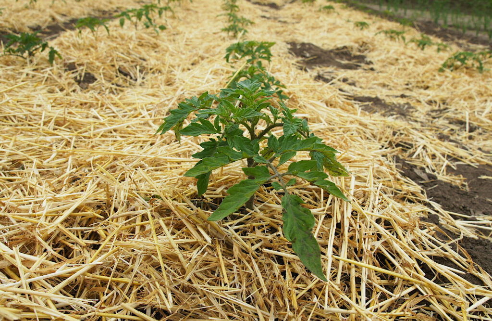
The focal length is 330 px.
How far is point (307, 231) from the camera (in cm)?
36.9
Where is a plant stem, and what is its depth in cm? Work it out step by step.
Pixel: (250, 177)
Endpoints: (250, 157), (250, 209)
Size in pixels = 209 - 157 = 52 px
Actual size ≈ 7.7 cm
Depth = focal length · actual size / size in pixels = 330 · 7.7 / 52 = 48.9 cm
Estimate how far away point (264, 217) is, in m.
0.481
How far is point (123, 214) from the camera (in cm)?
47.3
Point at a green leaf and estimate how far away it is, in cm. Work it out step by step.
Pixel: (301, 233)
Endpoints: (287, 194), (324, 280)
Size in pixels = √((324 - 287)² + (280 - 194)²) = 94 px
Actual size ≈ 10.7 cm
Depth = focal length · actual size / size in pixels = 330 · 10.7 / 94 = 37.6 cm
